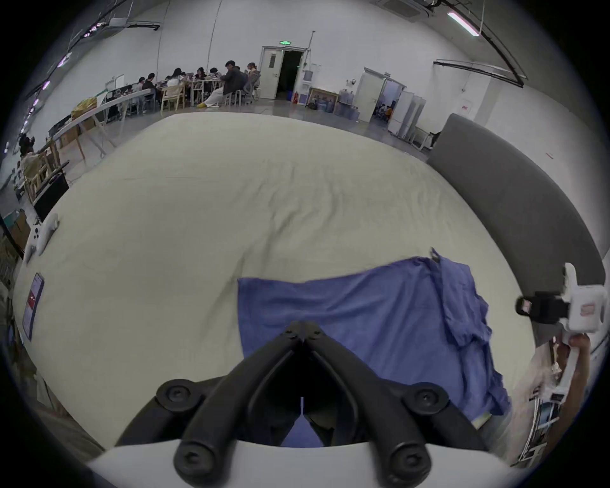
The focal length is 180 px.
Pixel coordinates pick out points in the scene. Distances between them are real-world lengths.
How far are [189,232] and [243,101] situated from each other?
545.1 cm

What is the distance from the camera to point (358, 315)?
9.54 inches

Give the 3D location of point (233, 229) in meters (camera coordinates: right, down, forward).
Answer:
(-0.124, -0.027, 0.298)

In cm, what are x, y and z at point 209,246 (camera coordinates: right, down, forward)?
(-15.4, 0.2, 26.5)

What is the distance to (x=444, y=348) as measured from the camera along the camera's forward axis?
22.1 cm

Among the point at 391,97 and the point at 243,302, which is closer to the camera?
the point at 243,302

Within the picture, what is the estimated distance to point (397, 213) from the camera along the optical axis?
18.06 inches

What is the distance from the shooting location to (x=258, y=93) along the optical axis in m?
4.589

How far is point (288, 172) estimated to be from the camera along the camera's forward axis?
1.536 feet

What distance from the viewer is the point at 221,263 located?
25.1cm

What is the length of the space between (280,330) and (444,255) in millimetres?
451

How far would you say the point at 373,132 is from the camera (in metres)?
4.423

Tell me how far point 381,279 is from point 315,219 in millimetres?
172

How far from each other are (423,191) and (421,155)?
5.469 metres

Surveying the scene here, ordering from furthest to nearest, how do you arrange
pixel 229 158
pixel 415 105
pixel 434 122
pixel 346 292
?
1. pixel 434 122
2. pixel 415 105
3. pixel 229 158
4. pixel 346 292

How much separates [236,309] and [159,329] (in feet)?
0.366

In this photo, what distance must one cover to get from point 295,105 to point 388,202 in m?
6.351

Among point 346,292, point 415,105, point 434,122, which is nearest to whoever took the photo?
point 346,292

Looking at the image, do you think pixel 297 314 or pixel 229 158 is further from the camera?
pixel 229 158

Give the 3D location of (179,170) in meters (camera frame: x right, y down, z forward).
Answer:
(-0.341, -0.202, 0.385)

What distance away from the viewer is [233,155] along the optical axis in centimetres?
48.2

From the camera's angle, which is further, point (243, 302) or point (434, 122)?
point (434, 122)

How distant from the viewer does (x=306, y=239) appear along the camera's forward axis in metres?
0.318
